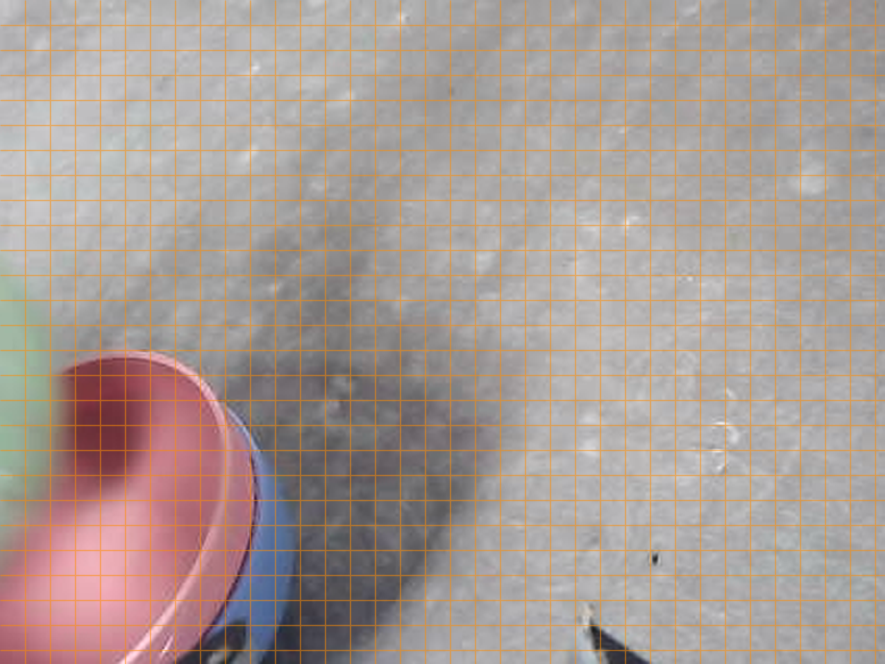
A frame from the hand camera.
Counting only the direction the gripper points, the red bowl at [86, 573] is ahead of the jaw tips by 9.0 in.
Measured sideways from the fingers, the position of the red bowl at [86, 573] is 5.2 in left.
